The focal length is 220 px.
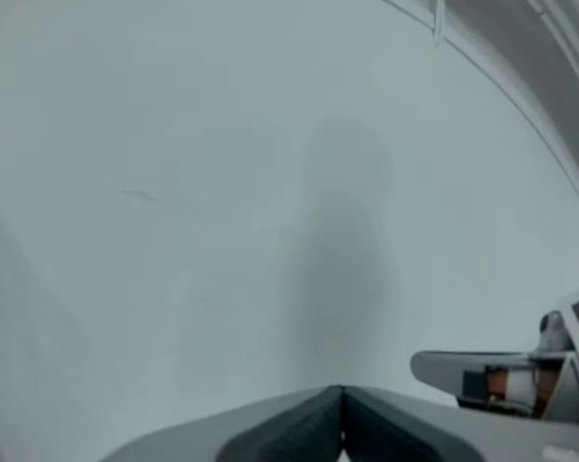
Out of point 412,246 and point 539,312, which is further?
point 539,312

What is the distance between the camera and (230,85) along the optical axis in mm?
540

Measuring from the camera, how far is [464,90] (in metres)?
0.735

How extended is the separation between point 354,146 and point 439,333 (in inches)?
24.52

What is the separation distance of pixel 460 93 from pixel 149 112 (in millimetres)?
1063

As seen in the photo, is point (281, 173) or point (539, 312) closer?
point (281, 173)

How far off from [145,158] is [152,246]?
196 mm

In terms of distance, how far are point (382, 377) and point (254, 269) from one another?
0.468 m

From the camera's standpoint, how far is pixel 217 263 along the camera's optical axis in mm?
476

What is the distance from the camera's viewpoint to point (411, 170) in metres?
0.607

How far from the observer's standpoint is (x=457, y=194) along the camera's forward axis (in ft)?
2.101

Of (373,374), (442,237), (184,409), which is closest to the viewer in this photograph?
(184,409)

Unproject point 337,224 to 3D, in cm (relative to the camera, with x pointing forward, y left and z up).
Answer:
(53.9, -11.6, 1.8)

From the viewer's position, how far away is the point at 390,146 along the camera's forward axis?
602mm

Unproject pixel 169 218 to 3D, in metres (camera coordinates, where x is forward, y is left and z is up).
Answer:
(0.473, 0.255, 0.033)

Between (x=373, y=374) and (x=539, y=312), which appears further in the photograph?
(x=539, y=312)

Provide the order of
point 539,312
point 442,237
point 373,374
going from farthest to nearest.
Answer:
point 539,312 → point 442,237 → point 373,374

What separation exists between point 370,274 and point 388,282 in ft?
0.202

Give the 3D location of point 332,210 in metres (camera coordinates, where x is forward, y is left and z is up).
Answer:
(0.540, -0.101, 0.050)

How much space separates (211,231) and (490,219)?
37.13 inches

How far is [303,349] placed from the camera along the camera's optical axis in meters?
0.480

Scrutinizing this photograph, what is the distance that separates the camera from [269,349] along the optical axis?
1.529 ft

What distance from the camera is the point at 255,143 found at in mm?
529
